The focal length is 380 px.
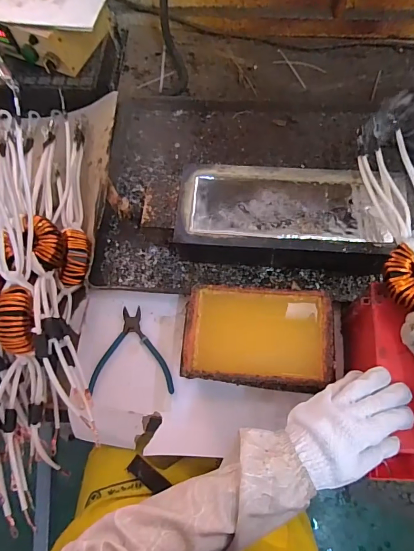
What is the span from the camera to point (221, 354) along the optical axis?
1.713 ft

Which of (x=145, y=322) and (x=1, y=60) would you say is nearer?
(x=145, y=322)

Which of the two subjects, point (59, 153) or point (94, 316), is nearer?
point (94, 316)

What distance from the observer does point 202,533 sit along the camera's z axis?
324 millimetres

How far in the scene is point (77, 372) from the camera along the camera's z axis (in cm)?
52.1

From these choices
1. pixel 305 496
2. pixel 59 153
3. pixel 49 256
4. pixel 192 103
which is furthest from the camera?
pixel 192 103

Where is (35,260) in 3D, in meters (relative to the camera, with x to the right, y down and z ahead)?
(-0.237, -0.019, 0.537)

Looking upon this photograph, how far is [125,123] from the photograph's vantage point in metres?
0.748

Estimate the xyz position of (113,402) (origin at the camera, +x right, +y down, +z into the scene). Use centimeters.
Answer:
(-13.7, 18.9, 55.3)

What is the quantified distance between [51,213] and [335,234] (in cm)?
45.7

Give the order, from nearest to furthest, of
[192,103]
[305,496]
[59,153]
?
[305,496]
[59,153]
[192,103]

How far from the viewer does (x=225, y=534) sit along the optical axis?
33.7 centimetres

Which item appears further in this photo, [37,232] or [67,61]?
[67,61]

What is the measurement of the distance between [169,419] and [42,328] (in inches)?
8.49

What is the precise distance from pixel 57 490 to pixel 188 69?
3.554 feet

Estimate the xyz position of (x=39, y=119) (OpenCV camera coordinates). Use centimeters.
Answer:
(-29.1, -26.9, 69.1)

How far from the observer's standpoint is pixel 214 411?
21.36 inches

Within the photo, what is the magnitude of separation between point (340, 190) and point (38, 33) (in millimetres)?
565

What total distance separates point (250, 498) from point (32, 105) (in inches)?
28.96

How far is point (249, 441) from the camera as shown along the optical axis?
1.206 ft

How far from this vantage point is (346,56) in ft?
2.582

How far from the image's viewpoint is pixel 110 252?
64.7 cm

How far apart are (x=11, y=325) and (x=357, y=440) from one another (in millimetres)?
432
